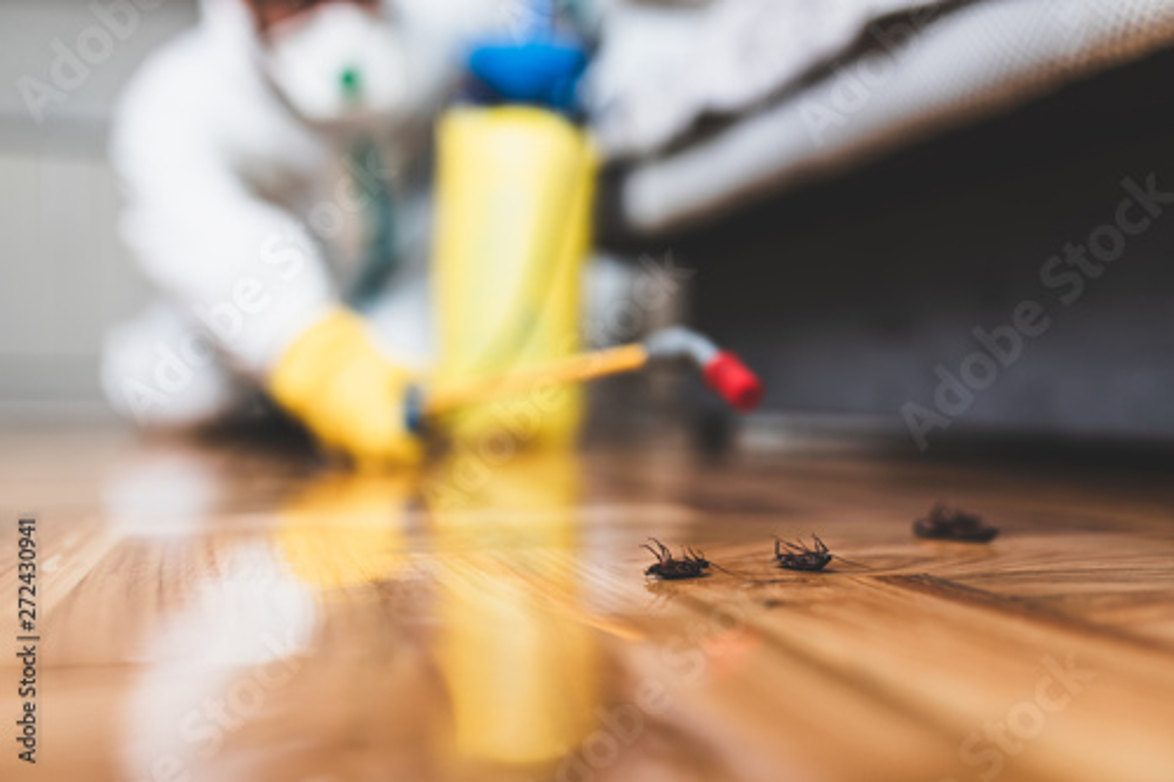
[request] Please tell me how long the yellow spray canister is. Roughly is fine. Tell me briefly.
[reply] Estimated 0.5 metres.
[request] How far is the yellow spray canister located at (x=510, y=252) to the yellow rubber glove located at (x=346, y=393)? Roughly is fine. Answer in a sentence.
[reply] They're about 0.3 metres apart.
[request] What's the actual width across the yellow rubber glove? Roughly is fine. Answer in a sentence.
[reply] That'd be about 0.1 metres.
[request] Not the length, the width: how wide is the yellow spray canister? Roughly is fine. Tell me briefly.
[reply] Probably around 0.2 metres.
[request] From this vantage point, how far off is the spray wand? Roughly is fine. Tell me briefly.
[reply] Estimated at 1.9 metres.
